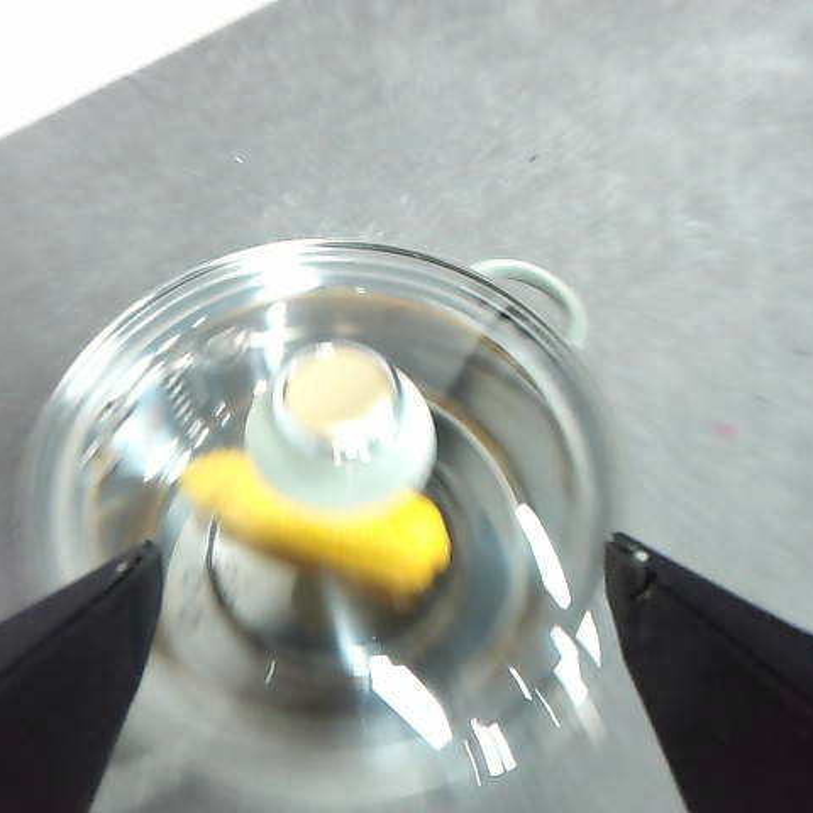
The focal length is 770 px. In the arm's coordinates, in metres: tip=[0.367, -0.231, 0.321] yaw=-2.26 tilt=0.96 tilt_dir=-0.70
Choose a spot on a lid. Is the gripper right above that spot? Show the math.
Lid: pixel (351, 439)
Going straight down, the gripper lands at: (379, 808)
Gap right in the image ≈ -0.010 m
Gap up in the image ≈ 0.093 m
Image right, in the arm's axes = (cos(yaw), sin(yaw)) = (cos(-2.26), sin(-2.26)) = (-0.636, -0.772)
Image up, in the arm's axes = (-sin(yaw), cos(yaw)) = (0.772, -0.636)
Move = gap right * image right + gap up * image up = -0.010 * (-0.636, -0.772) + 0.093 * (0.772, -0.636) = (0.078, -0.051) m
Target = tip + move = (0.367, -0.231) + (0.078, -0.051) = (0.445, -0.282) m
Length of the move = sqrt(0.078^2 + (-0.051)^2) = 0.093 m
Lined up (within 0.02 m)? 0.093 >= 0.02, so no
